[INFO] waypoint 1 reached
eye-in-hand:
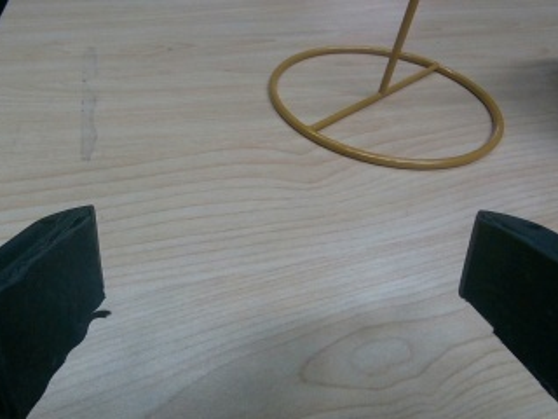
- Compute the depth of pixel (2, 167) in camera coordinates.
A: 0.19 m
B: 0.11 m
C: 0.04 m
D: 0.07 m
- A
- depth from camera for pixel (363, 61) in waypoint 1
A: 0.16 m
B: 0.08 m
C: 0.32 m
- C
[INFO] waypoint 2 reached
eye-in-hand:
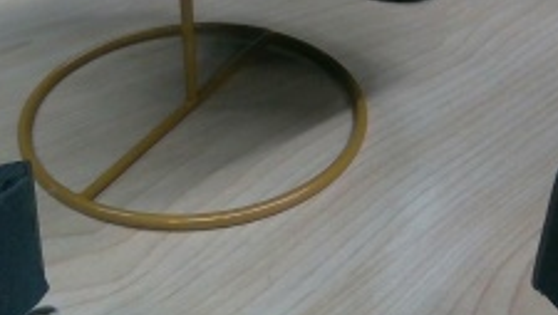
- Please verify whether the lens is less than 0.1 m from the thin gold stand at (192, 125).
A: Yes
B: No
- B
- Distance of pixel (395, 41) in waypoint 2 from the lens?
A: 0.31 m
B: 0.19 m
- A
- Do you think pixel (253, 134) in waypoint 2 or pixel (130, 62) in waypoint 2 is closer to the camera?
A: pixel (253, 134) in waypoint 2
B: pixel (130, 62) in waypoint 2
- A
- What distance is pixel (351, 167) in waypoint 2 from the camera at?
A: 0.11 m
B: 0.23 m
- B
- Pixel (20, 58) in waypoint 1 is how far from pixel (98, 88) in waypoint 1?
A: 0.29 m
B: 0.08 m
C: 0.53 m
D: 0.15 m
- B
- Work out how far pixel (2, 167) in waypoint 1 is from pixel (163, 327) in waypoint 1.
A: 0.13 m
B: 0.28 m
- A
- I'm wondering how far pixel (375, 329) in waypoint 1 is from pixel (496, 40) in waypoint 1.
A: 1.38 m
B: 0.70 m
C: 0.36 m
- C
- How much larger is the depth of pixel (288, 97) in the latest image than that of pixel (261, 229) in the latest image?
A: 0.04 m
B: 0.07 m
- B
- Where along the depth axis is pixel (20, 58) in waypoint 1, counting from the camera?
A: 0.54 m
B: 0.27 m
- B
